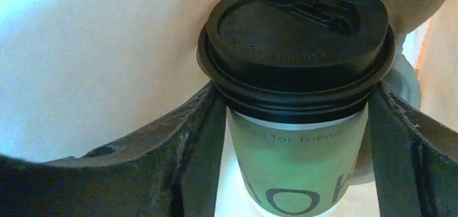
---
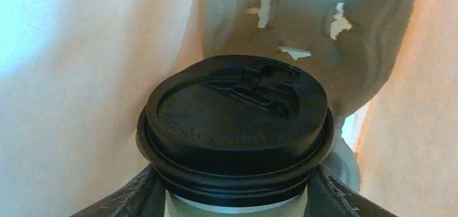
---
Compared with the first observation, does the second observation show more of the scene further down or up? Up
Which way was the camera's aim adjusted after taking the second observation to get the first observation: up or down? Down
